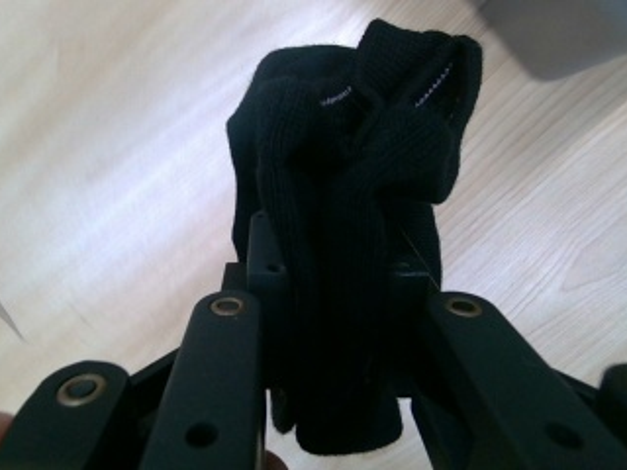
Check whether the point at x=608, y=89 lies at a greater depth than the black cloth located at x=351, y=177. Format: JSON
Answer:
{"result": true}
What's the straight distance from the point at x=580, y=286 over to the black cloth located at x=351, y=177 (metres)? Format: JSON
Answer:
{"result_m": 0.223}
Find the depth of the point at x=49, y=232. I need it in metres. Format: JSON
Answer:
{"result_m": 0.226}
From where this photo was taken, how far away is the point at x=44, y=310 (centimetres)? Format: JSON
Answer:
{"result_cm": 22.8}
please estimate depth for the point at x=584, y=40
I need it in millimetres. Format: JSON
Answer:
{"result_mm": 191}
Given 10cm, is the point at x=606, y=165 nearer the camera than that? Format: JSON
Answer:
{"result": false}
